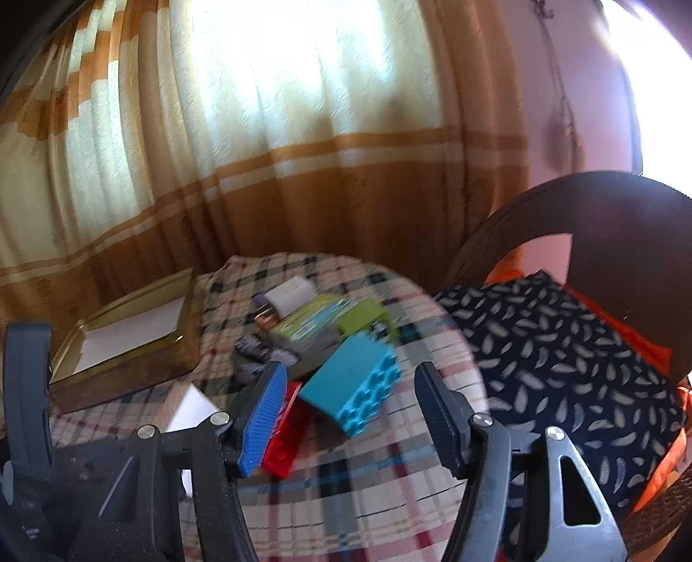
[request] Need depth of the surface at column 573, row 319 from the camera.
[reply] Approximately 278 millimetres
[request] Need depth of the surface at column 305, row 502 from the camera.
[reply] Approximately 124 millimetres
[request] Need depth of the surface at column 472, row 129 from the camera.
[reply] Approximately 345 millimetres
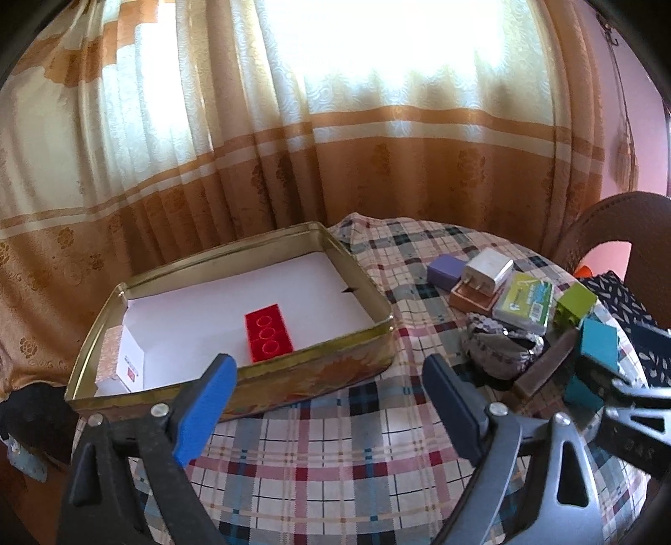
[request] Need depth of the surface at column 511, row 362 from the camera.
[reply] Approximately 132 millimetres
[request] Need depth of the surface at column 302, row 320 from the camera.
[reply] Approximately 233 millimetres
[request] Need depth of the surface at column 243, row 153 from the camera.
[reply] Approximately 532 millimetres
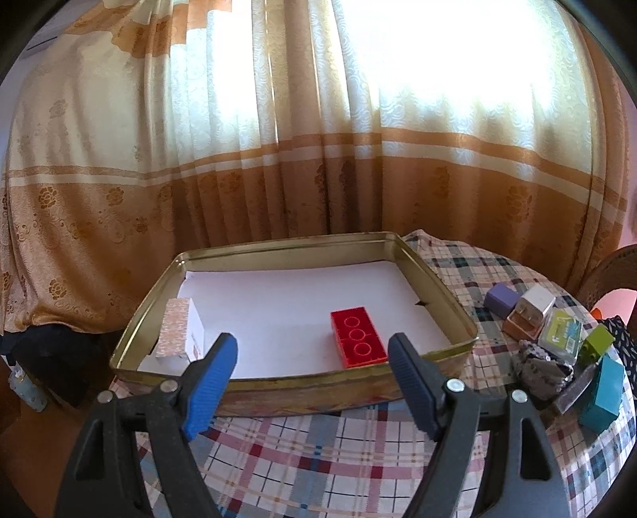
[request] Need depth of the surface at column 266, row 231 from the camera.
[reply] Approximately 810 millimetres
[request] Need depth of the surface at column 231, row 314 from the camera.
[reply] Approximately 246 millimetres
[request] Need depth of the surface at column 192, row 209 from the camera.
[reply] Approximately 1012 millimetres
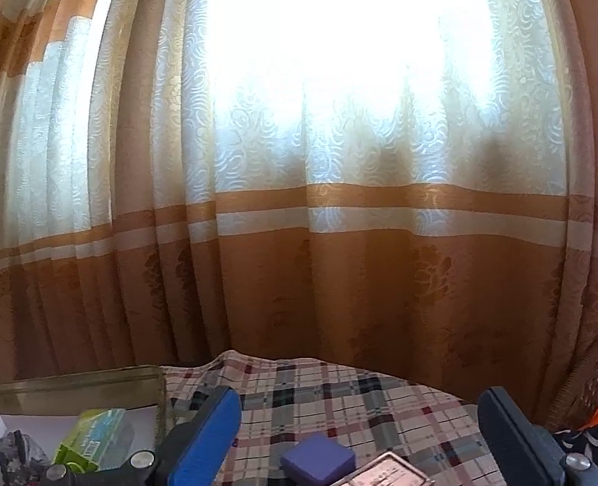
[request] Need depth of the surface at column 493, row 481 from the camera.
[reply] Approximately 147 millimetres
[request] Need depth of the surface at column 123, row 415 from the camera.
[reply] Approximately 229 millimetres
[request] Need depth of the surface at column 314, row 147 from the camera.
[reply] Approximately 442 millimetres
